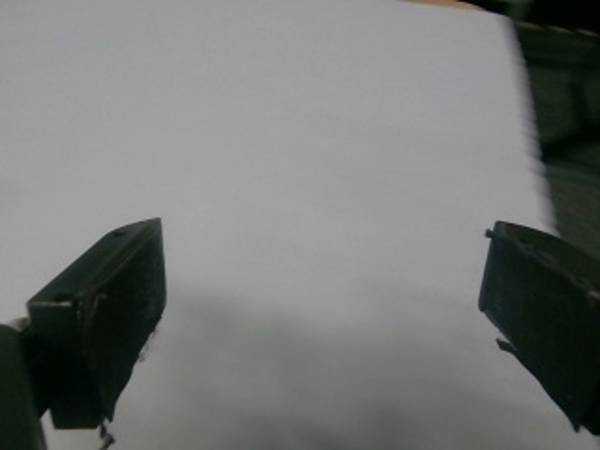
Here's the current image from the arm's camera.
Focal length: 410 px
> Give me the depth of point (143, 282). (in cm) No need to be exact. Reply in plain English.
Approximately 8 cm.
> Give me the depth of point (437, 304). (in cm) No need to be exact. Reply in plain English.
Approximately 15 cm.
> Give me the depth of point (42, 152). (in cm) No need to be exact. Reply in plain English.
Approximately 20 cm.
